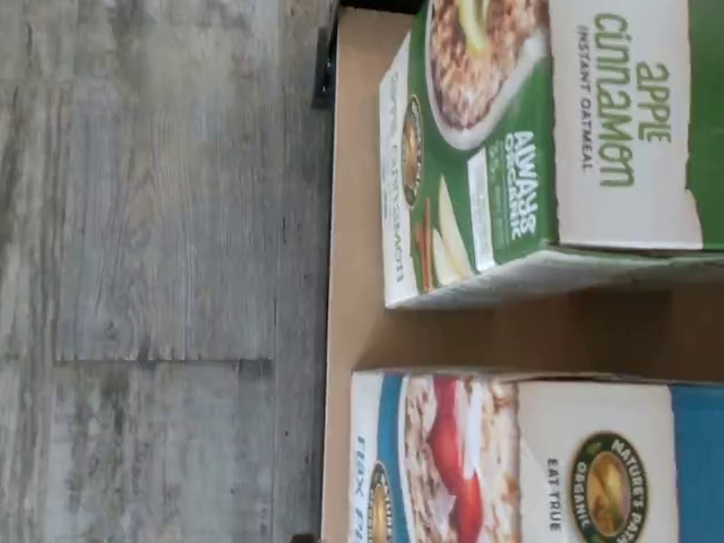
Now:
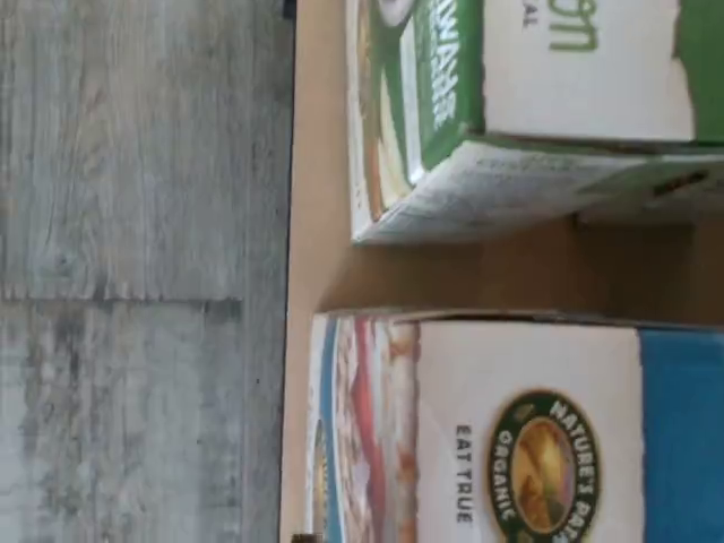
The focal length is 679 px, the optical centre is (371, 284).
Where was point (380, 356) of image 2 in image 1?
[480, 408]
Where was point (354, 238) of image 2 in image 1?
[390, 304]
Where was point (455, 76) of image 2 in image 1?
[534, 204]
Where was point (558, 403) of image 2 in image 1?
[617, 441]
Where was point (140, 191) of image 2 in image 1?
[182, 261]
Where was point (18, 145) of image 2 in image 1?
[71, 219]
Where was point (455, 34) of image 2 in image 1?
[534, 174]
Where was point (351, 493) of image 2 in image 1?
[428, 523]
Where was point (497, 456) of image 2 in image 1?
[576, 481]
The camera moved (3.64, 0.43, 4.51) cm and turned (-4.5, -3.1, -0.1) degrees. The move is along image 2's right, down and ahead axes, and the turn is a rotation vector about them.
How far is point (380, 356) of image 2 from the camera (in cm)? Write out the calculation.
Match in image 1: (480, 408)
Lens distortion: small
Corrected for the turn = (480, 408) rotated by (4.5, 3.1, 0.1) degrees = (516, 355)
Disparity in x = 516 - 380 = 136 px
Pixels from centre = 516 - 371 = 145 px
Depth = (focal length * move right - pixels from centre * move ahead) / disparity = (679 * 3.64 - 145 * 4.51) / 136 = (2471.56 - 653.95) / 136 = 1817.61 / 136 = 13.4 cm
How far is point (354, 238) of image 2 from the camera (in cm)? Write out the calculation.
Match in image 1: (390, 304)
Lens distortion: small
Corrected for the turn = (390, 304) rotated by (4.5, 3.1, 0.1) degrees = (427, 251)
Disparity in x = 427 - 354 = 73 px
Pixels from centre = 427 - 371 = 56 px
Depth = (focal length * move right - pixels from centre * move ahead) / disparity = (679 * 3.64 - 56 * 4.51) / 73 = (2471.56 - 252.56) / 73 = 2219 / 73 = 30.4 cm
